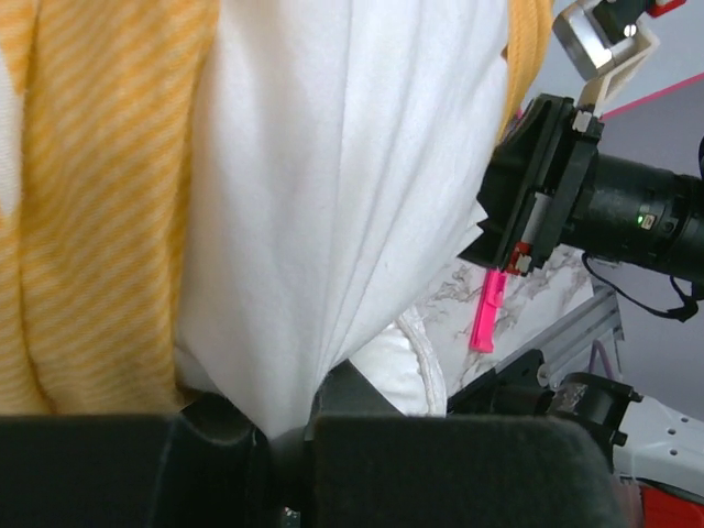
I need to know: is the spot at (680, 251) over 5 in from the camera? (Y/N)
Y
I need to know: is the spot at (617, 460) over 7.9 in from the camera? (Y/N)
Y
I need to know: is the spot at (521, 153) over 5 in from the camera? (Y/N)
Y
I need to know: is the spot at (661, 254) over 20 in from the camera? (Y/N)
N
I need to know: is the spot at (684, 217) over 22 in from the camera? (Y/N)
N
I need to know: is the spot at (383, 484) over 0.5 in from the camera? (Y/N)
Y
